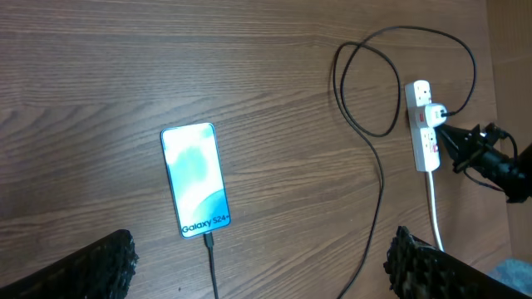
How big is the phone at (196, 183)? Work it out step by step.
True size ~ 15.7 cm
Edge pixels: (186, 126), (206, 232)
Size in the image = sqrt((206 - 186)**2 + (232 - 126)**2) = 108 px
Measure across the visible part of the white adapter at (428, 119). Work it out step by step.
True size ~ 20.4 cm
Edge pixels: (423, 80), (435, 168)
Size in the image = sqrt((435 - 423)**2 + (168 - 80)**2) = 89 px
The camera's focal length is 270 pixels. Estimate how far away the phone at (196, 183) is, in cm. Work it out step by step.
Distance from the camera = focal length * true size / size in the image = 270 * 15.7 / 108 = 39.2 cm
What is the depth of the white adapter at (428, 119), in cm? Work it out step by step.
Distance from the camera = focal length * true size / size in the image = 270 * 20.4 / 89 = 61.9 cm
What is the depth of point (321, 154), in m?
0.505
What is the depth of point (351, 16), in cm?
54.7
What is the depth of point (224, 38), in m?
0.423
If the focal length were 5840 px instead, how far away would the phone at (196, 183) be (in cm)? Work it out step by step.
Distance from the camera = focal length * true size / size in the image = 5840 * 15.7 / 108 = 849.0 cm
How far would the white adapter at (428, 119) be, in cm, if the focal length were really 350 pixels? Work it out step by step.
Distance from the camera = focal length * true size / size in the image = 350 * 20.4 / 89 = 80.2 cm
